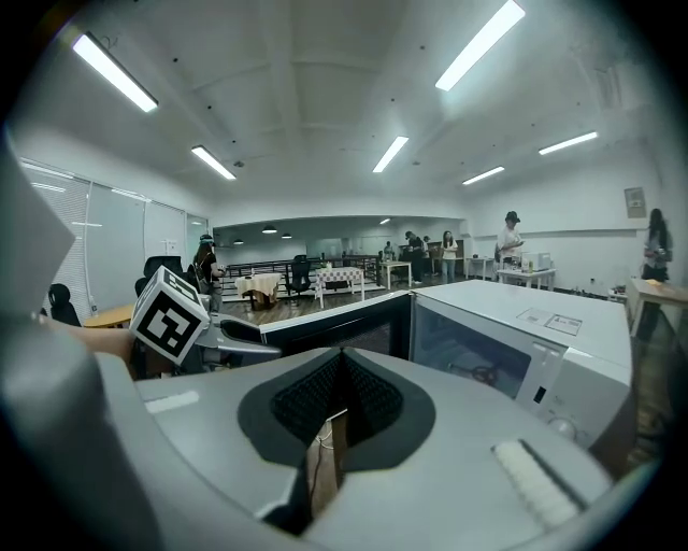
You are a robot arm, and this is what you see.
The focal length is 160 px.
Operator: How far off is the surface at (x=426, y=203) from whoever took this picture in meters?
Robot: 4.44 metres.
Operator: Find the depth of the surface at (x=352, y=299). (in meters)
Robot: 3.88 metres.
Operator: Would you say the surface at (x=378, y=192) sits under 7.7 metres away from the camera?
Robot: Yes.
Operator: Which one is more distant from the lens: the surface at (x=330, y=342) or the surface at (x=257, y=234)?
Robot: The surface at (x=257, y=234).
Operator: Which has more distance from the camera: the surface at (x=403, y=183) or the surface at (x=384, y=135)?
Robot: The surface at (x=403, y=183).
Operator: What distance is there between the surface at (x=378, y=192) and the surface at (x=384, y=135) in meters?
Robot: 1.57 metres.
Operator: How far does the surface at (x=257, y=234) sit from the surface at (x=352, y=299) in meters?
Robot: 3.51 metres.
